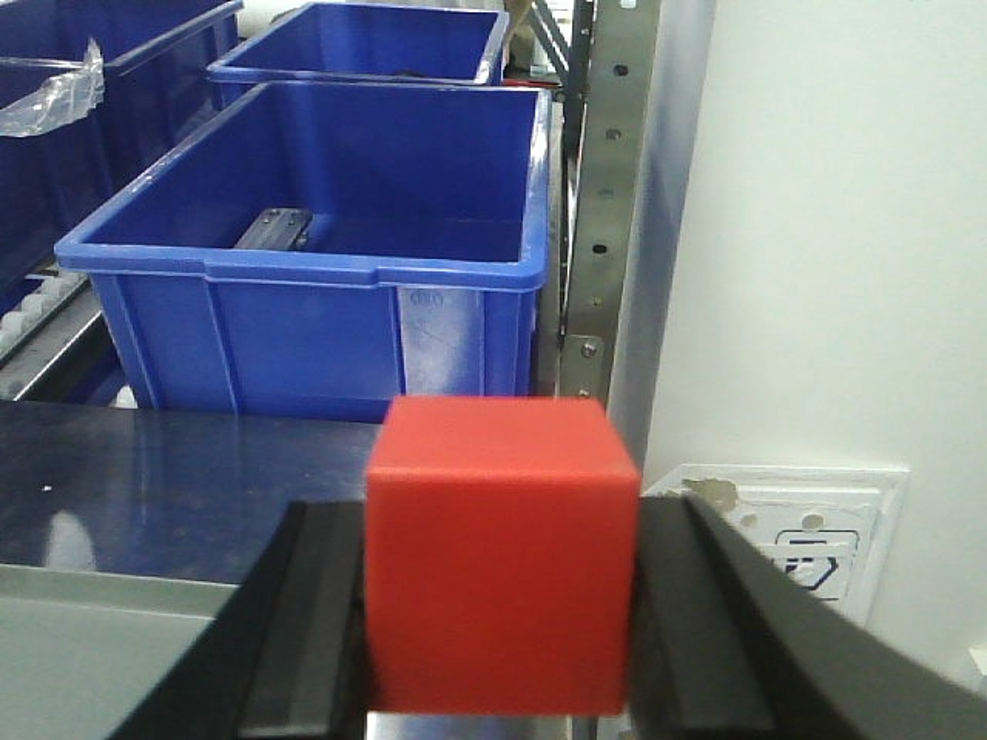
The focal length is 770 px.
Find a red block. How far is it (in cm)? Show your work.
Location: (501, 500)
Edge pixels: (367, 554), (632, 558)
Size in pixels = sqrt((632 - 367)^2 + (558 - 554)^2) = 265 px
Real size: about 3.2 cm
Depth = focal length * real size / size in pixels = 770 * 3.2 / 265 = 9.3 cm
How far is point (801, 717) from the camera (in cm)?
7.2
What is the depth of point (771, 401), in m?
0.82
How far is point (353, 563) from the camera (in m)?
0.11
